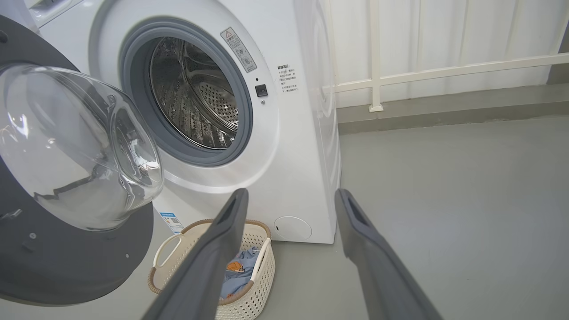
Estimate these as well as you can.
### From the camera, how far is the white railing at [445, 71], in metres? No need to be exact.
0.93m

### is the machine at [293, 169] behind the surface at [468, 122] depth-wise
no

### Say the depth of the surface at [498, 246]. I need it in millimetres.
480mm

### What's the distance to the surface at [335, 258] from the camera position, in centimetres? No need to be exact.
56cm

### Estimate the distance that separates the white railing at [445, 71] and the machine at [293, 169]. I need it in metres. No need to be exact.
0.92m

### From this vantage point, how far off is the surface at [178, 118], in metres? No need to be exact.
0.72m

